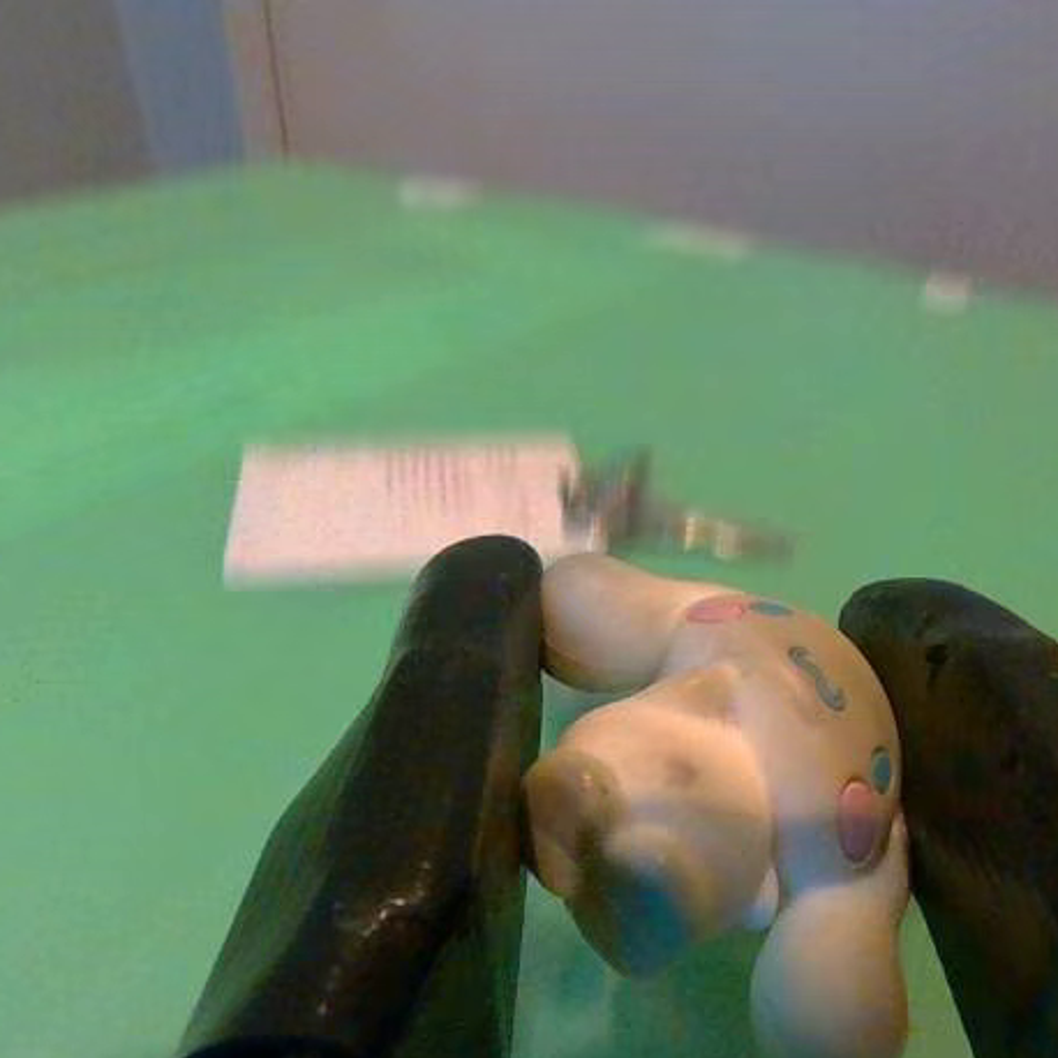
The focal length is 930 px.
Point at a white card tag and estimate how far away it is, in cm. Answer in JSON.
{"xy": [349, 509], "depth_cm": 20.8}
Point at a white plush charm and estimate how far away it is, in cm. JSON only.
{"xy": [714, 802], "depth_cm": 7.3}
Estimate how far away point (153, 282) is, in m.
0.33
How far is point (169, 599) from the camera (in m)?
0.18
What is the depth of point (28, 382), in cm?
25.3
